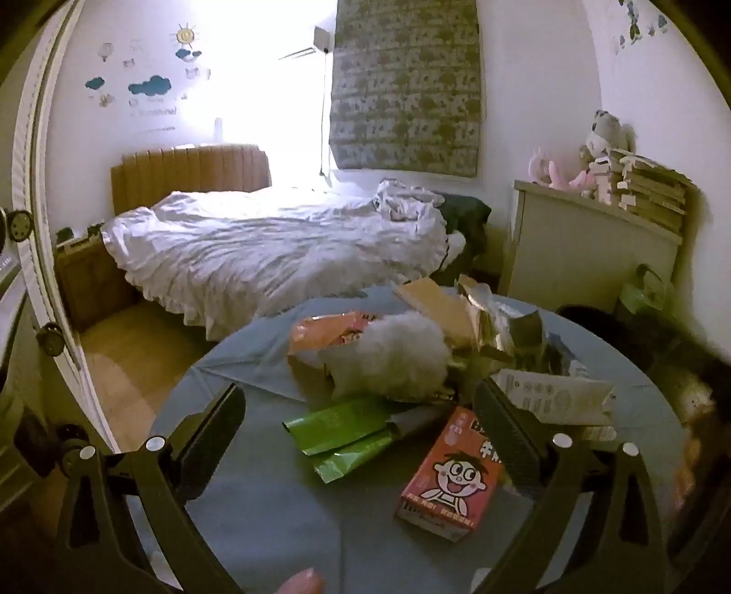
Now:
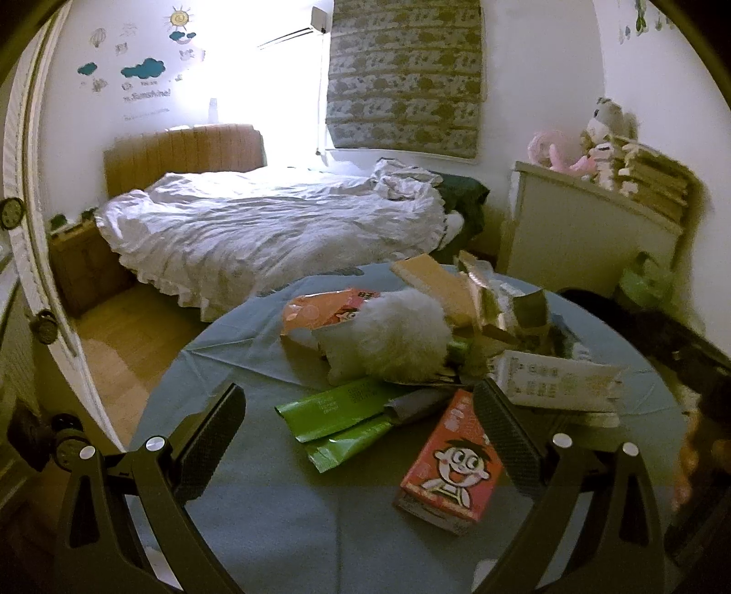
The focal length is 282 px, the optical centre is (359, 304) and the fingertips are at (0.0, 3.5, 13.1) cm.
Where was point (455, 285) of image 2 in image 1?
[455, 308]
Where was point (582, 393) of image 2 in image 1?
[577, 408]
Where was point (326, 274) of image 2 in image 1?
[330, 296]
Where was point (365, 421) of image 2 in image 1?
[368, 437]
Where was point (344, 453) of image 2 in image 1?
[348, 466]
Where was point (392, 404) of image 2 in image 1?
[394, 420]
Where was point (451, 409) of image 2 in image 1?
[450, 425]
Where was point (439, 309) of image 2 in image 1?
[439, 331]
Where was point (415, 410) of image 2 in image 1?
[415, 426]
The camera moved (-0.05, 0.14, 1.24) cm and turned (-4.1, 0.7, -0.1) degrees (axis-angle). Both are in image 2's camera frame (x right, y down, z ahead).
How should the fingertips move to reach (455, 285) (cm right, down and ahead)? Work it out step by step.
In image 1: (455, 308)
Lens distortion: small
Without the rotation = (455, 308) rotated by (4.1, -0.7, 0.1) degrees = (451, 288)
Shift in x = 451 - 455 = -4 px, too small to triangulate
Depth ~ 28.7 cm
Right of the camera ~ 10.2 cm
Down from the camera ~ -2.1 cm
Offset = (right, down, depth) - fingertips = (10.2, -2.1, 28.7) - (0.0, 3.5, 13.1) = (10.2, -5.6, 15.6) cm
If I closed now, would that point be between the fingertips? no
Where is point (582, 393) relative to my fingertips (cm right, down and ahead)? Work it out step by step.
In image 1: (577, 408)
Lens distortion: too large to triangulate
Depth ~ 15.3 cm
Right of the camera ~ 16.6 cm
Down from the camera ~ 6.6 cm
Offset = (right, down, depth) - fingertips = (16.6, 6.6, 15.3) - (0.0, 3.5, 13.1) = (16.6, 3.1, 2.2) cm
If I closed now, would that point be between the fingertips? no
